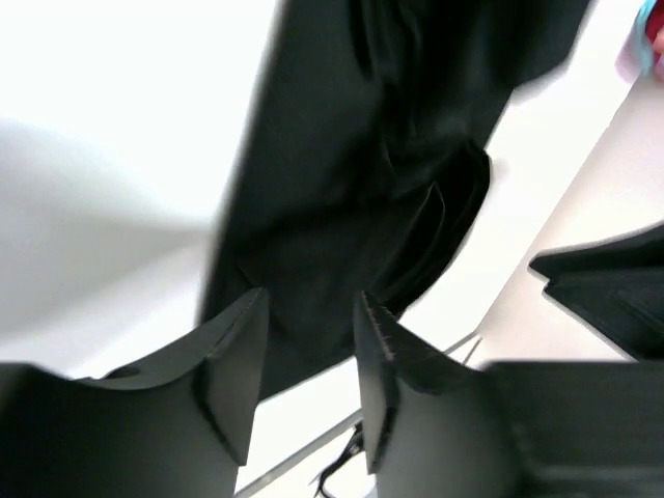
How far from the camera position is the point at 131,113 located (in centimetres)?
12.2

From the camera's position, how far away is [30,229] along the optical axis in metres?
0.121

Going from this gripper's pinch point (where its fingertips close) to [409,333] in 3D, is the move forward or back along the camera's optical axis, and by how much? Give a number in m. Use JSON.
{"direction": "back", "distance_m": 0.048}

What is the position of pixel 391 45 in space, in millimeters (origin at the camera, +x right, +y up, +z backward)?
(30, 93, -181)

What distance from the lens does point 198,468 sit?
7.3cm

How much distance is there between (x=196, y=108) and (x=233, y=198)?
1.70 inches

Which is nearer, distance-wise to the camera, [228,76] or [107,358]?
[228,76]

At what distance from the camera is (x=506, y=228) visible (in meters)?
0.498

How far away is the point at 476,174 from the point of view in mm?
308

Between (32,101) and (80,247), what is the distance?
0.050 m

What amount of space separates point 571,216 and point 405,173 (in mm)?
546

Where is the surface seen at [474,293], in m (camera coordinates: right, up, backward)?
(0.215, -0.057, -0.579)

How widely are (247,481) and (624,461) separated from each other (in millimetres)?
415

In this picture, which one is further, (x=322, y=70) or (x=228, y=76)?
(x=322, y=70)

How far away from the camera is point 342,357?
0.358m

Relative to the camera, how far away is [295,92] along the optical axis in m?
0.160

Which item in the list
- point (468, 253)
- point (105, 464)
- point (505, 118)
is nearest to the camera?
point (105, 464)

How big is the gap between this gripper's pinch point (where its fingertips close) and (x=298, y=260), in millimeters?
75

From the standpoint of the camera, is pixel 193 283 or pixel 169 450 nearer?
pixel 169 450

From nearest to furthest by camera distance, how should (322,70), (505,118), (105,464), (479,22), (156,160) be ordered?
(105,464) < (156,160) < (322,70) < (479,22) < (505,118)

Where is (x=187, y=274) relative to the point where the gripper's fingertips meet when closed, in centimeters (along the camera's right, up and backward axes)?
(-5.4, 0.7, -2.8)

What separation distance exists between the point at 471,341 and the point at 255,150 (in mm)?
726

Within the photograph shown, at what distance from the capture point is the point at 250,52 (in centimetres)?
13.8

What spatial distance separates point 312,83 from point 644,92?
0.630 meters

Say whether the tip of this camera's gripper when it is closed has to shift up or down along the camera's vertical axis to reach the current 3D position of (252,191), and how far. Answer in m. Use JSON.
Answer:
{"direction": "up", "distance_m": 0.043}

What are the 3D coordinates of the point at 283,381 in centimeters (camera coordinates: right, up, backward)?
(-3.0, -9.6, -30.5)

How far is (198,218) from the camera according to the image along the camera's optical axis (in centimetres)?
16.3
